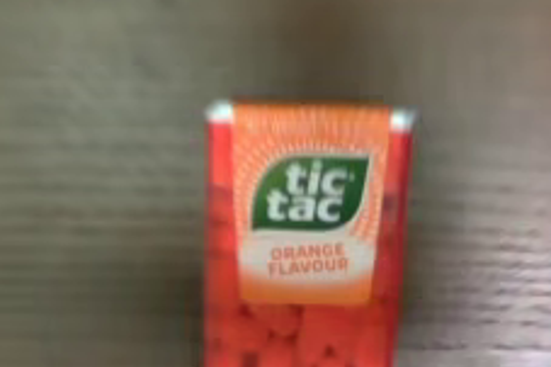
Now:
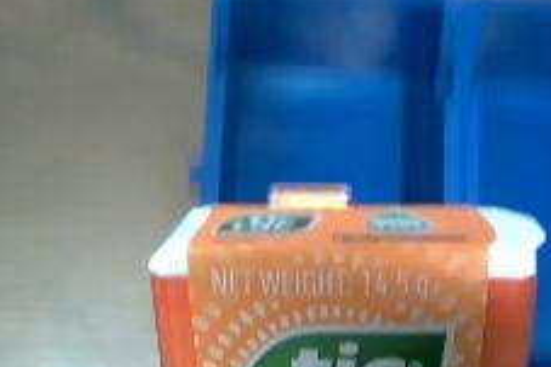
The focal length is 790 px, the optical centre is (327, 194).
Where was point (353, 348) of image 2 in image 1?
moved
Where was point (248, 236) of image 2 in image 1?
moved
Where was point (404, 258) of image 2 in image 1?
moved
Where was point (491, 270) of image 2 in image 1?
moved
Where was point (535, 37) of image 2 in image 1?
out of view
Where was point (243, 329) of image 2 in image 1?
moved
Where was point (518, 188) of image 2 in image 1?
out of view
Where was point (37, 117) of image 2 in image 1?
out of view
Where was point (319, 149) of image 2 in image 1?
out of view
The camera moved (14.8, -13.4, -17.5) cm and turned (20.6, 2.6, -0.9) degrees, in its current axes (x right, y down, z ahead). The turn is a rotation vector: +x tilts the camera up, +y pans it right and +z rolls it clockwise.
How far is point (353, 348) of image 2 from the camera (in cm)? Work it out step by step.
Same point in image 1: it moved, so can't triangulate
Depth ≈ 7.2 cm
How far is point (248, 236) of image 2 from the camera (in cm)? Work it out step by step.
Same point in image 1: it moved, so can't triangulate
Depth ≈ 7.1 cm
